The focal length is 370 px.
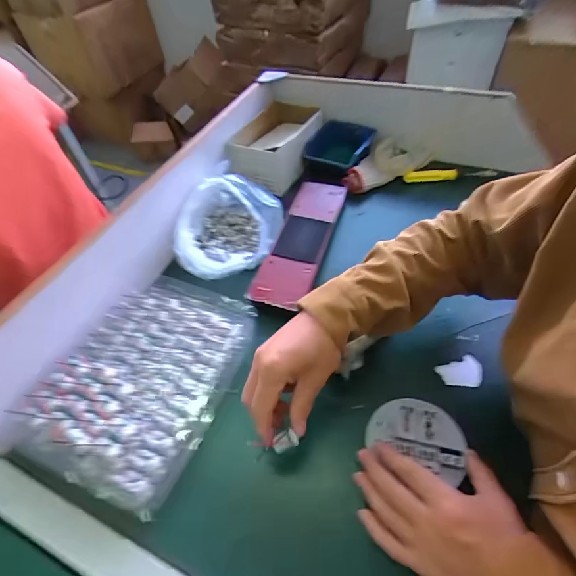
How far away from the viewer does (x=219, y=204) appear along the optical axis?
2.171 ft

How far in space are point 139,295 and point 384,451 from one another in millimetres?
388

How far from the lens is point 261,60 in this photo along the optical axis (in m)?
1.477

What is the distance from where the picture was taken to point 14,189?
2.075 feet

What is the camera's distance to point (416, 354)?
1.619ft

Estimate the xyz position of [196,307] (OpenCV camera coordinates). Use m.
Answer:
(-0.127, 0.027, 0.508)

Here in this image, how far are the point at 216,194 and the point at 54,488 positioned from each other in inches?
18.96

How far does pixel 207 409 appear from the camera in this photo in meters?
0.446

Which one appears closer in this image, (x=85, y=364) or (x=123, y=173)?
(x=85, y=364)

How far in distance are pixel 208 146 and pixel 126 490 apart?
565 mm

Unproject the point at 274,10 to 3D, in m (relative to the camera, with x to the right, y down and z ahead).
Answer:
(-0.048, -0.983, 1.292)

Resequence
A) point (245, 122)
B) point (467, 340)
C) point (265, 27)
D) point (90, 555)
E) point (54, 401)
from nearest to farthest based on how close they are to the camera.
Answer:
point (90, 555)
point (54, 401)
point (467, 340)
point (245, 122)
point (265, 27)

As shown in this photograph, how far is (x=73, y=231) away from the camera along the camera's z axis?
0.730 m

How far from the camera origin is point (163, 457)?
15.78 inches

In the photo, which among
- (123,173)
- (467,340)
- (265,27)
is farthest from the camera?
(123,173)

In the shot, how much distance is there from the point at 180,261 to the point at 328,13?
1.411 metres

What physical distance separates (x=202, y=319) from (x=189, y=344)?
1.55 inches

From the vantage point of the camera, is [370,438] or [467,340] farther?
[467,340]

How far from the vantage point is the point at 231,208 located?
0.664 m

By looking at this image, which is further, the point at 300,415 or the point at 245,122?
the point at 245,122

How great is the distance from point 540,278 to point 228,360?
0.352 meters

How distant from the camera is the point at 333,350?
378 millimetres

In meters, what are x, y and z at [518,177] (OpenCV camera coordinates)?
(0.245, -0.118, 0.388)
